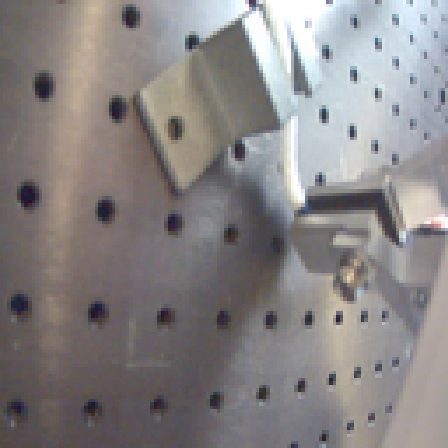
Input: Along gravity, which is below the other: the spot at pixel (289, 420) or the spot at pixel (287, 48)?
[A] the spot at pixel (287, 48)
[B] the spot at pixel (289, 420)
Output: B
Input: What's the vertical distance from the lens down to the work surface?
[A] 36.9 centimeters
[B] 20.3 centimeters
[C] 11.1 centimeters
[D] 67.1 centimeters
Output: C
